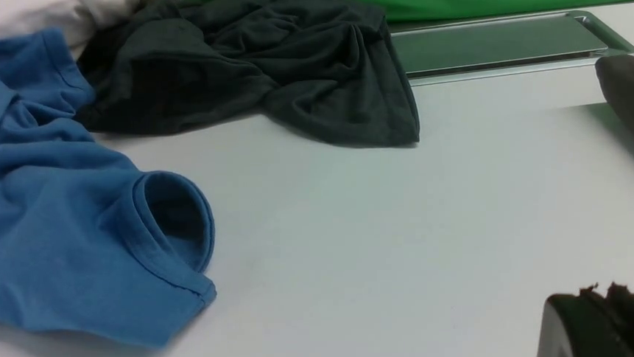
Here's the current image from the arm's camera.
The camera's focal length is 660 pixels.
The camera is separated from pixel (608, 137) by 44.1 cm.
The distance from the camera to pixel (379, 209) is 39.8 cm.
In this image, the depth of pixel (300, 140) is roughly 47.6 cm.
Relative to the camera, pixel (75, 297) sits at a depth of 31.9 cm.
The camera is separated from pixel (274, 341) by 31.9 cm.
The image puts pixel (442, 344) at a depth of 30.6 cm.
